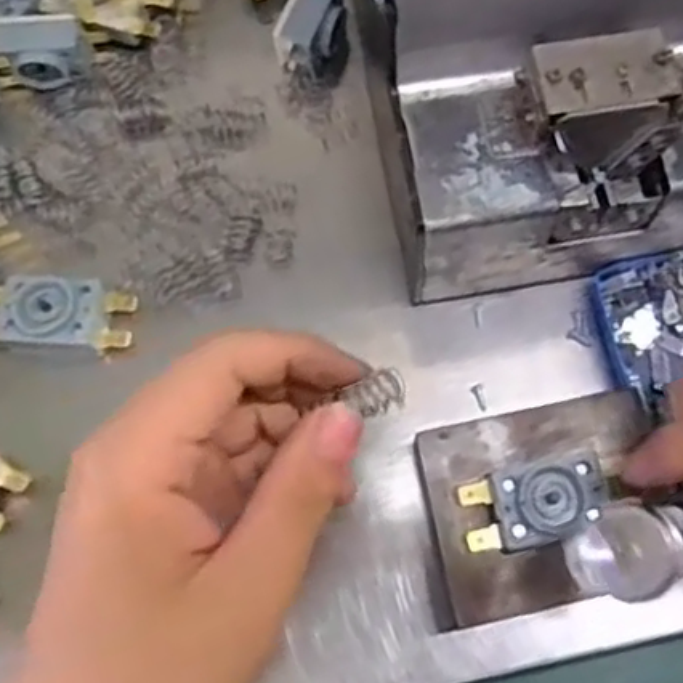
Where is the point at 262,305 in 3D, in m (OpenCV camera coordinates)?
(-0.033, -0.016, 0.391)

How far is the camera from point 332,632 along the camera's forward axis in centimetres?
33.8

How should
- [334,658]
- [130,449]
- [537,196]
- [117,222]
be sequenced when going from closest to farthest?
[130,449] → [537,196] → [334,658] → [117,222]

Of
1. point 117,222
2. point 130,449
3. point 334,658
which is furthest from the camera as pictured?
point 117,222

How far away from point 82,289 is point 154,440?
0.125 metres

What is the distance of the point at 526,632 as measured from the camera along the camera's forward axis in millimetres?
337

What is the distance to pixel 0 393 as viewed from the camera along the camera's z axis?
37.7cm

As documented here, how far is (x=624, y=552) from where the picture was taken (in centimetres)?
25.2

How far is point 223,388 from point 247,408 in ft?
0.120

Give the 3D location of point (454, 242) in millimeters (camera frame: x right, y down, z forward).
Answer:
(39, -34, 315)

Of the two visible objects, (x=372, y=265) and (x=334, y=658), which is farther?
(x=372, y=265)

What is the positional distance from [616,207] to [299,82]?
16.3cm

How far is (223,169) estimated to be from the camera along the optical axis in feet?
1.271

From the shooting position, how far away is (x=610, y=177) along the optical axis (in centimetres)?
29.8

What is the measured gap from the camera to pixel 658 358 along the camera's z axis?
1.156 feet

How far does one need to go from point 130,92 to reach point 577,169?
0.205m

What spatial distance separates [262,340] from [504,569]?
11.7 centimetres

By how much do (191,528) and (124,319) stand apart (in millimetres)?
133

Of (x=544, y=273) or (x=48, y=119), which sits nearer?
(x=544, y=273)

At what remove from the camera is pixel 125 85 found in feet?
1.307

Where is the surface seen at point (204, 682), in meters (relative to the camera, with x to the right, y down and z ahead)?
(-0.036, 0.090, 0.267)

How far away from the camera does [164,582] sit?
25.9cm

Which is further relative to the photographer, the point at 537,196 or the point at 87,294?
the point at 87,294
